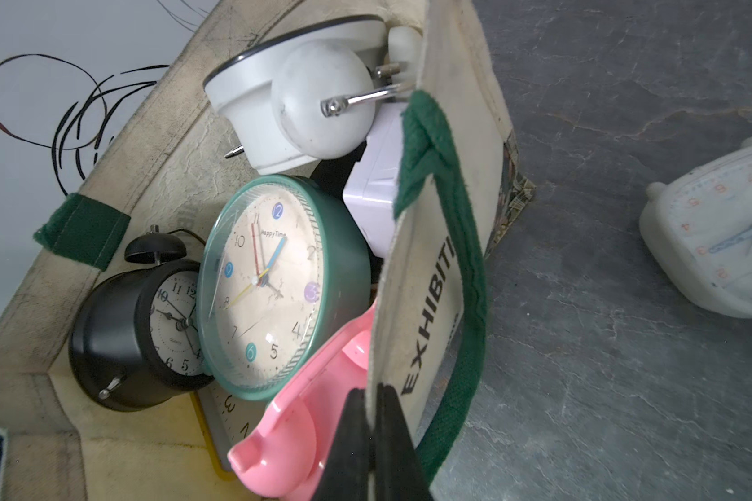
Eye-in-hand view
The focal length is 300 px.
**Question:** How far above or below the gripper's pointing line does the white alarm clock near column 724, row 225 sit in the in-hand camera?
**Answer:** Estimate: 4 millimetres up.

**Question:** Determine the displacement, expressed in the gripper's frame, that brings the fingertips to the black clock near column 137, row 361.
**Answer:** It's 133 millimetres left, 51 millimetres down and 58 millimetres forward in the gripper's frame.

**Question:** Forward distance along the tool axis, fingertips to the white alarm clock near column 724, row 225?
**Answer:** About 114 millimetres along the axis.

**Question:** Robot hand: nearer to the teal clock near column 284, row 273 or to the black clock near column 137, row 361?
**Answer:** The closer one is the teal clock.

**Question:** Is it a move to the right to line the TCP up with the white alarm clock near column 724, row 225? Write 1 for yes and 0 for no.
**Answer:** 1

